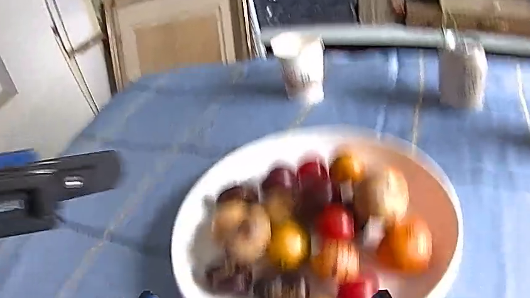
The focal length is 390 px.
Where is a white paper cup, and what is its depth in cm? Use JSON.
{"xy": [297, 52], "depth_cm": 49.6}
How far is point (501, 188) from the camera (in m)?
0.356
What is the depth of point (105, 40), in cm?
152.4
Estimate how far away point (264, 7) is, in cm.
133.7
